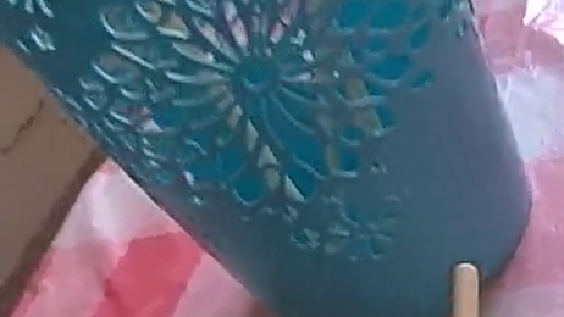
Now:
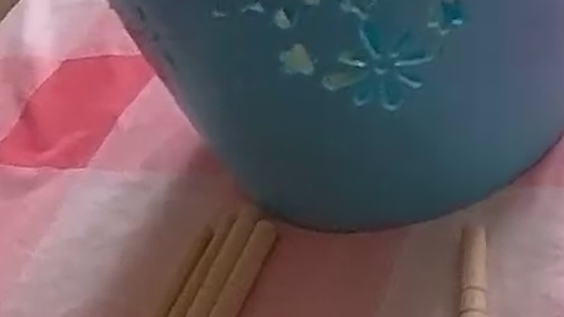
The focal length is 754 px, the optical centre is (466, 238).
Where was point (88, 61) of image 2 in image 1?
[151, 240]
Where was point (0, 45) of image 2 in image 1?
[73, 234]
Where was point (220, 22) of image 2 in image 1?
[247, 223]
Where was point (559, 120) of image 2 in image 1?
[512, 235]
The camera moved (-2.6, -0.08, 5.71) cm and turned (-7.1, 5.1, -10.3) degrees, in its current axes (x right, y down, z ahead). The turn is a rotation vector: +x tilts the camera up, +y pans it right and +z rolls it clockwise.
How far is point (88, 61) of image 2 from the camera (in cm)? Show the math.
Same point in image 1: (151, 240)
Lens distortion: too large to triangulate
Depth by eye ≈ 24.8 cm
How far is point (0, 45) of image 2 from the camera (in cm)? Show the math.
Same point in image 1: (73, 234)
Lens distortion: too large to triangulate
Depth by eye ≈ 27.0 cm
